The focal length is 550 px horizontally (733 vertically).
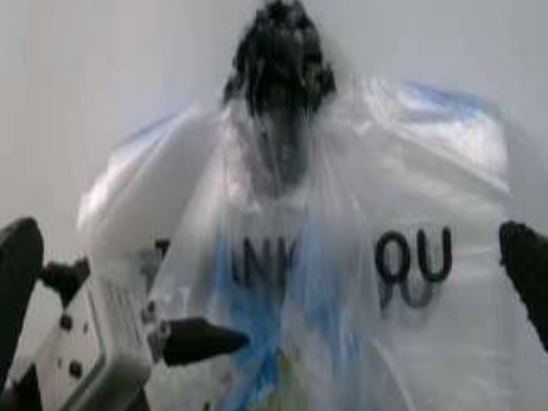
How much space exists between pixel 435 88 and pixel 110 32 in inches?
12.16

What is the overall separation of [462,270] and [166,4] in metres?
0.318

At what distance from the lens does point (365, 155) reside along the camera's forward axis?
42.9 cm

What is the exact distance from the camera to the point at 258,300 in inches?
17.29

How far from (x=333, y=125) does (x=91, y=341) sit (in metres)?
0.261

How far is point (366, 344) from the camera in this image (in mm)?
419

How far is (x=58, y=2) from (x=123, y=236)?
226mm

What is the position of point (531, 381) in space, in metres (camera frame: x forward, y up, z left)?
(0.418, -0.097, -0.186)

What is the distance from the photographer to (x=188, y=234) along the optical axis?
458 millimetres

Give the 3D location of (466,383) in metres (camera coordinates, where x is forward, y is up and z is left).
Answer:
(0.396, -0.094, -0.133)

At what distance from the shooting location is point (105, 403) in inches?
9.43

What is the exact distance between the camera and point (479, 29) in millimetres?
438

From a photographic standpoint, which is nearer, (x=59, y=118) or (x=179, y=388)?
(x=179, y=388)

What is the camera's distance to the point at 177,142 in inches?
18.17

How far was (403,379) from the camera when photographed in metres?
0.410

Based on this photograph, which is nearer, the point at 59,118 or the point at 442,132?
the point at 442,132

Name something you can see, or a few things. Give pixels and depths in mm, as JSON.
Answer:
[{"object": "bag", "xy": [351, 309], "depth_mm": 423}]

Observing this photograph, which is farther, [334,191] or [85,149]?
[85,149]
